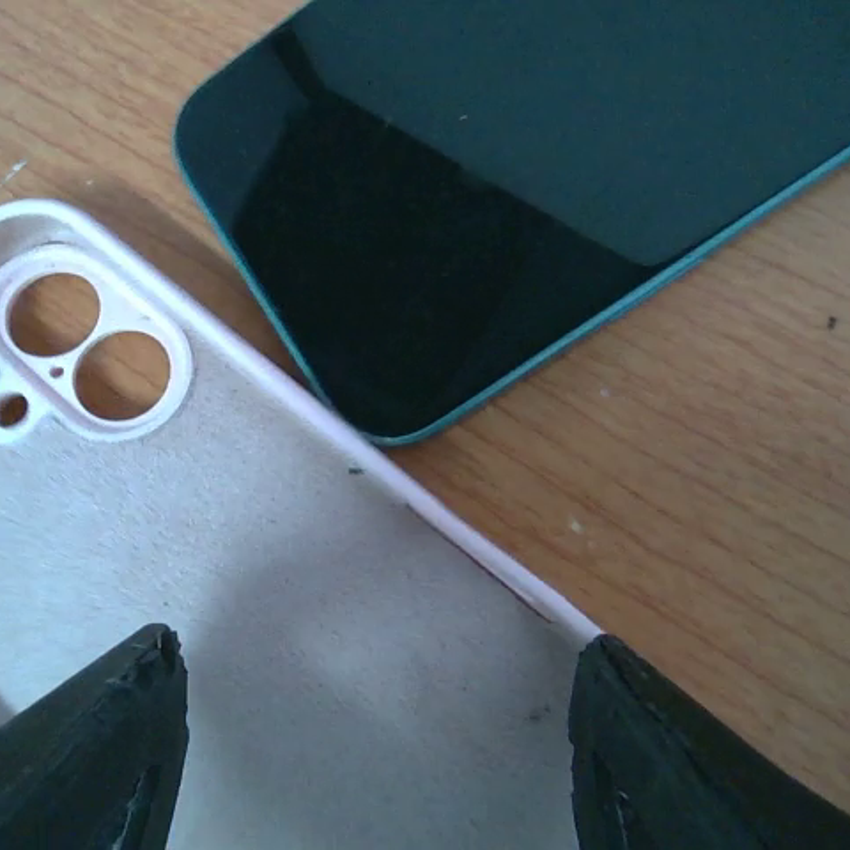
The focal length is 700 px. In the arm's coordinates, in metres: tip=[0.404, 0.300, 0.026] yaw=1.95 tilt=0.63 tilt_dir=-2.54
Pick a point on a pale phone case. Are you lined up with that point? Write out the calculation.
Pale phone case: at (379, 663)
Where the gripper would land, going straight down: (398, 638)
Error right in the image ≈ -0.003 m
Error up in the image ≈ -0.003 m
Image right, in the arm's axes = (cos(yaw), sin(yaw)) = (cos(1.95), sin(1.95)) = (-0.370, 0.929)
Image up, in the arm's axes = (-sin(yaw), cos(yaw)) = (-0.929, -0.370)
Move = error right × image right + error up × image up = -0.003 × (-0.370, 0.929) + (-0.003) × (-0.929, -0.370) = (0.004, -0.002) m
Goal = tip + move = (0.404, 0.300) + (0.004, -0.002) = (0.408, 0.298) m
Length of the move = √(0.004² + (-0.002)²) = 0.004 m
Lined up (within 0.02 m)? 0.004 < 0.02, so yes
